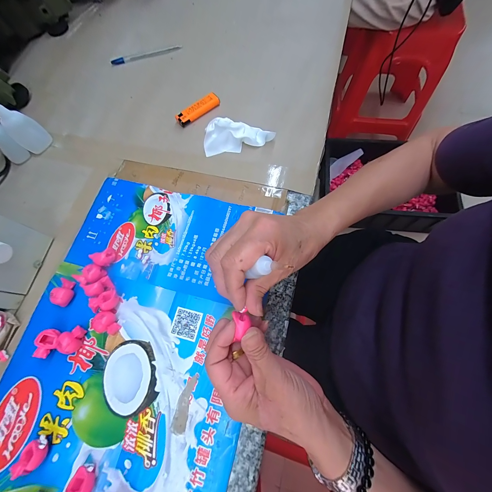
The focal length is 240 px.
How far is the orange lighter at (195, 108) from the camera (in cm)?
41.7
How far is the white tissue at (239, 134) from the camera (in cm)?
38.1
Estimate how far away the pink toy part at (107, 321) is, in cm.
29.9
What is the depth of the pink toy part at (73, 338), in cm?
29.6
